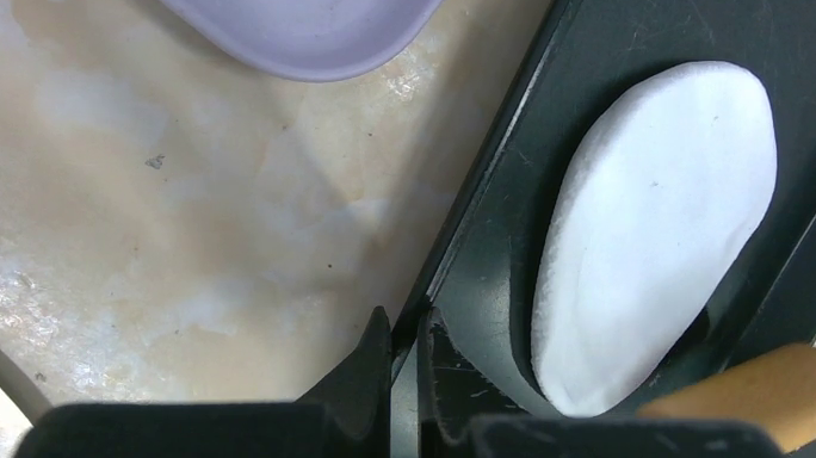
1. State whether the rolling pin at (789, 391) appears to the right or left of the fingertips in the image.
right
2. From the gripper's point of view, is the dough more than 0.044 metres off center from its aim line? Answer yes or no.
yes
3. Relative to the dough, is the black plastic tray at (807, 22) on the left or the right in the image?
right
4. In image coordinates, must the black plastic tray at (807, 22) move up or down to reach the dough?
down
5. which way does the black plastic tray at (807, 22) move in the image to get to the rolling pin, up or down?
down
